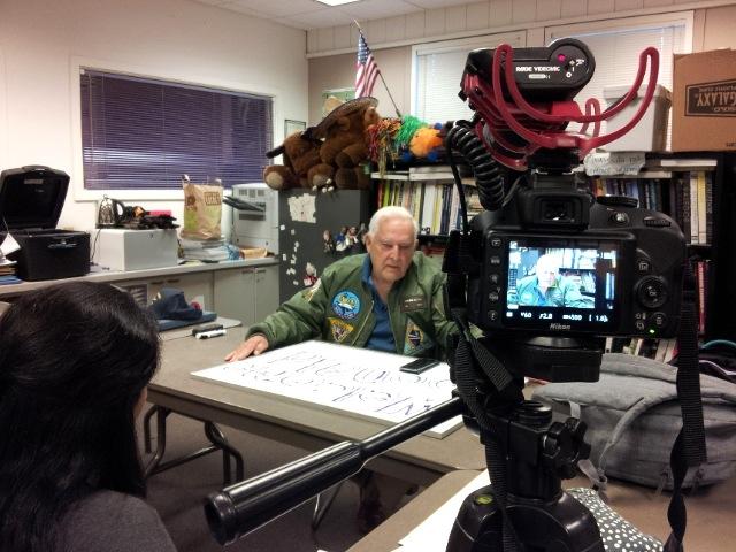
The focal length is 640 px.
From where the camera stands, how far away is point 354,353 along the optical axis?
2.12 metres

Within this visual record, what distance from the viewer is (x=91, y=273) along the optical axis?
12.2 feet

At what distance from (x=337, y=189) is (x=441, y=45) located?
5.09ft

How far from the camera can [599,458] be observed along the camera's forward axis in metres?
1.27

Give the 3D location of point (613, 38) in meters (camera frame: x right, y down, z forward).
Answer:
(1.62, -1.57, 4.20)

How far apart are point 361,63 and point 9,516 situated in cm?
414

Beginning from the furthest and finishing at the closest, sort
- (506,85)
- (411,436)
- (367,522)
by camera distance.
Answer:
(367,522)
(506,85)
(411,436)

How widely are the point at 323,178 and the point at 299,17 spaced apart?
1692mm

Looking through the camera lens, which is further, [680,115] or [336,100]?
[336,100]

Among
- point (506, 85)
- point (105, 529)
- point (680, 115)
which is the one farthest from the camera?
point (680, 115)

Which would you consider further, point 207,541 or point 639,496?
point 207,541

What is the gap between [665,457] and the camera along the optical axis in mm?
1215

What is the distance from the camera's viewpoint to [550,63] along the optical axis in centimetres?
64

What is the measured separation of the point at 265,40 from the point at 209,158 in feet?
3.59

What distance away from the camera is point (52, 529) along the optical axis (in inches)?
31.6

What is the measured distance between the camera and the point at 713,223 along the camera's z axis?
9.78 ft

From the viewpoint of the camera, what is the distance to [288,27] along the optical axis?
17.7 feet

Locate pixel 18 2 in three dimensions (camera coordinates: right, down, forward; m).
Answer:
(-2.04, -1.60, 3.73)

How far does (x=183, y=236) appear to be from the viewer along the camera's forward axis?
175 inches

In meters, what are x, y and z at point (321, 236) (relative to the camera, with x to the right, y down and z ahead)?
(-0.32, -0.27, 4.33)

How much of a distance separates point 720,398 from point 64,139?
13.2ft

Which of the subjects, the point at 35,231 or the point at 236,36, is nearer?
the point at 35,231

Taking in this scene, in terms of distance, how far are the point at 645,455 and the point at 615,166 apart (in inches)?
86.5
